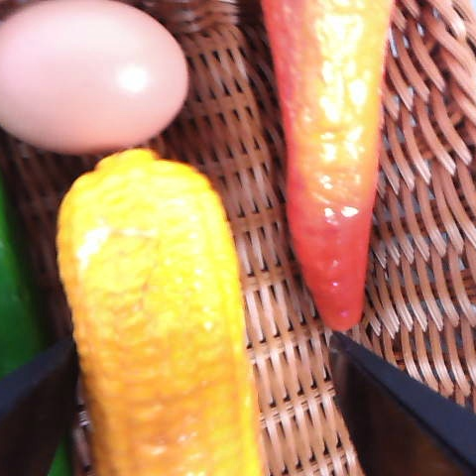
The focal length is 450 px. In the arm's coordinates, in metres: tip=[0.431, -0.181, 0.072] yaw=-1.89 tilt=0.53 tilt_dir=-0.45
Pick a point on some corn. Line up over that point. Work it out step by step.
Corn: at (154, 328)
Going straight down, the gripper lands at: (209, 346)
Gap right in the image ≈ -0.015 m
Gap up in the image ≈ 0.005 m
Image right, in the arm's axes = (cos(yaw), sin(yaw)) = (cos(-1.89), sin(-1.89)) = (-0.314, -0.949)
Image up, in the arm's axes = (-sin(yaw), cos(yaw)) = (0.949, -0.314)
Move = gap right × image right + gap up × image up = -0.015 × (-0.314, -0.949) + 0.005 × (0.949, -0.314) = (0.009, 0.013) m
Target = tip + move = (0.431, -0.181) + (0.009, 0.013) = (0.440, -0.168) m
Distance to move = √(0.009² + 0.013²) = 0.016 m
Lined up to begin with (within 0.02 m)? 0.016 < 0.02, so yes
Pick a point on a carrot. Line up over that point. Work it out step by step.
Carrot: at (327, 149)
Going straight down, the gripper lands at: (209, 346)
Gap right in the image ≈ 0.033 m
Gap up in the image ≈ 0.055 m
Image right, in the arm's axes = (cos(yaw), sin(yaw)) = (cos(-1.89), sin(-1.89)) = (-0.314, -0.949)
Image up, in the arm's axes = (-sin(yaw), cos(yaw)) = (0.949, -0.314)
Move = gap right × image right + gap up × image up = 0.033 × (-0.314, -0.949) + 0.055 × (0.949, -0.314) = (0.042, -0.049) m
Target = tip + move = (0.431, -0.181) + (0.042, -0.049) = (0.473, -0.230) m
Distance to move = √(0.042² + (-0.049)²) = 0.065 m
Lined up to begin with (within 0.02 m)? 0.065 ≥ 0.02, so no
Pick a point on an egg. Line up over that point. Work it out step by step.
Egg: at (80, 74)
Going straight down, the gripper lands at: (209, 346)
Gap right in the image ≈ -0.036 m
Gap up in the image ≈ 0.073 m
Image right, in the arm's axes = (cos(yaw), sin(yaw)) = (cos(-1.89), sin(-1.89)) = (-0.314, -0.949)
Image up, in the arm's axes = (-sin(yaw), cos(yaw)) = (0.949, -0.314)
Move = gap right × image right + gap up × image up = -0.036 × (-0.314, -0.949) + 0.073 × (0.949, -0.314) = (0.081, 0.011) m
Target = tip + move = (0.431, -0.181) + (0.081, 0.011) = (0.512, -0.170) m
Distance to move = √(0.081² + 0.011²) = 0.082 m
Lined up to begin with (within 0.02 m)? 0.082 ≥ 0.02, so no
